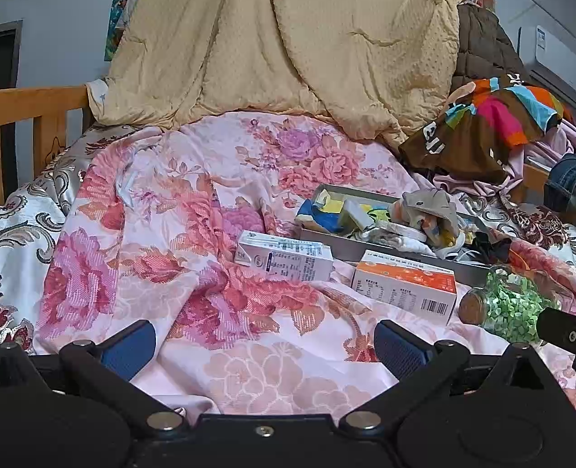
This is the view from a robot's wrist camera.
[request] Need depth of the spot at pixel (480, 303) from the camera.
[reply] roughly 36.1 cm
[request] How far apart, point to point, are the spot at pixel (147, 146) and the spot at pixel (290, 337)?
[reply] roughly 44.9 cm
[request] For this image, determine the depth of the spot at pixel (147, 146).
[reply] roughly 56.3 cm
[request] Estimate depth: the spot at pixel (290, 337).
[reply] roughly 29.1 cm
[request] the depth at the spot at pixel (200, 304)?
[reply] roughly 28.6 cm
[request] The spot at pixel (432, 306) vs the spot at pixel (266, 114), which is nearer the lens?
[reply] the spot at pixel (432, 306)
